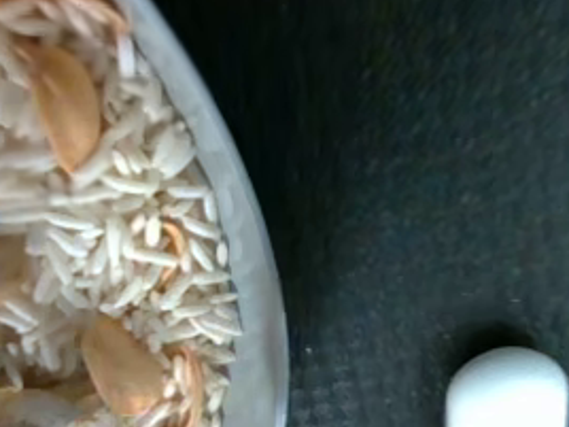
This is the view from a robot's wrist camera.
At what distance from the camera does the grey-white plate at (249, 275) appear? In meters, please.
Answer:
0.104
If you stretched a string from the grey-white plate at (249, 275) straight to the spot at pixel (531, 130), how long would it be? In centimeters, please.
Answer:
4.9
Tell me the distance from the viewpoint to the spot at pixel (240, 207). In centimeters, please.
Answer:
9.8
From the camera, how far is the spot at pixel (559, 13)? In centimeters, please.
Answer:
9.8
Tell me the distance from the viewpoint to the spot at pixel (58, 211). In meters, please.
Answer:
0.097
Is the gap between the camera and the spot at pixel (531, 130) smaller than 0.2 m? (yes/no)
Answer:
yes
